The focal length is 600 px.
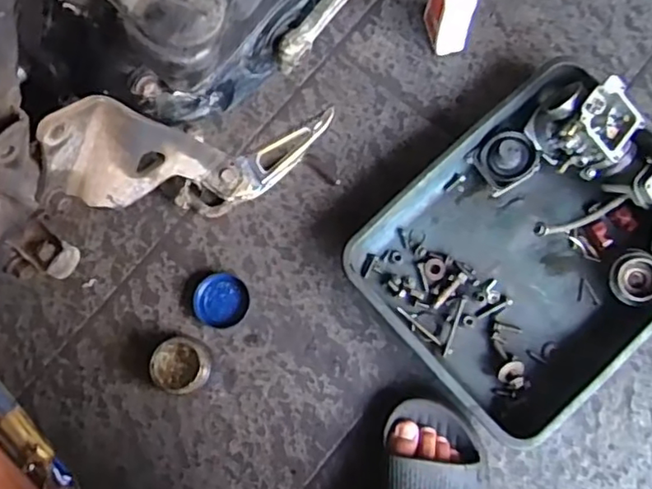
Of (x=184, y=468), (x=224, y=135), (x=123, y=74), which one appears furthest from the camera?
(x=224, y=135)

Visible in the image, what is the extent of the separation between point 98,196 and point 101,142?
0.136 ft

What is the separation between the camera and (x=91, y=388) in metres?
0.646

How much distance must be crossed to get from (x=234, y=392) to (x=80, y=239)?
0.807ft

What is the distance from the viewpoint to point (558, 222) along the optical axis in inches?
25.63

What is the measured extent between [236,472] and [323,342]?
160 mm

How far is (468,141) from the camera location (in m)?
0.654

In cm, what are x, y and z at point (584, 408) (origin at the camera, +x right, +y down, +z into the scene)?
(26.4, 16.7, 61.3)

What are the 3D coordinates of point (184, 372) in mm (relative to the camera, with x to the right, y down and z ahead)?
(-150, 136, 640)

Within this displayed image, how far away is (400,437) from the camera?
1.956ft

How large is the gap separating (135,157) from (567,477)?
51.2 centimetres

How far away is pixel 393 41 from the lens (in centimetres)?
72.7

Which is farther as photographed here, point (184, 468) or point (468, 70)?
point (468, 70)

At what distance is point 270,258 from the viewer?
2.193 ft

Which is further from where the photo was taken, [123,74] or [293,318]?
[293,318]

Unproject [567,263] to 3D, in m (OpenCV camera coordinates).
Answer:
(0.263, 0.020, 0.655)

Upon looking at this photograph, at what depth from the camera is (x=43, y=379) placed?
0.649 meters

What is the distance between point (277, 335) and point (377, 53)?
35.4cm

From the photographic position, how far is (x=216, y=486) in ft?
2.034

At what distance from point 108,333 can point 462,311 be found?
1.259ft

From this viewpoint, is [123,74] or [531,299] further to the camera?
[531,299]

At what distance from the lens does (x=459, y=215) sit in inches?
26.23

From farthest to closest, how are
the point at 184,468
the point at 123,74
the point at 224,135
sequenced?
the point at 224,135, the point at 184,468, the point at 123,74
